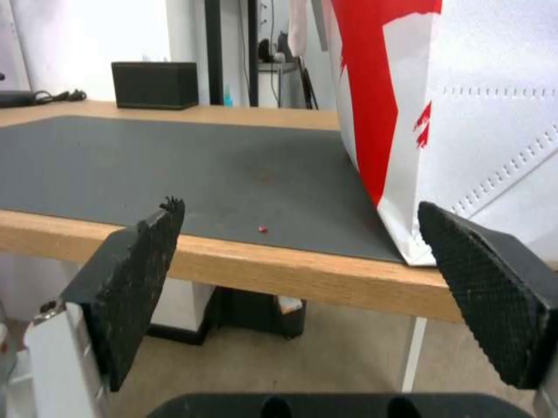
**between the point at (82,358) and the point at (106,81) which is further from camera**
point at (106,81)

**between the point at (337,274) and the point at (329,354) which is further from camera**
point at (329,354)

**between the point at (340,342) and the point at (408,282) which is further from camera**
point at (340,342)

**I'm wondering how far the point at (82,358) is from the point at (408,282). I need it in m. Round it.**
0.22

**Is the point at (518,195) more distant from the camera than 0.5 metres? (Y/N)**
N.

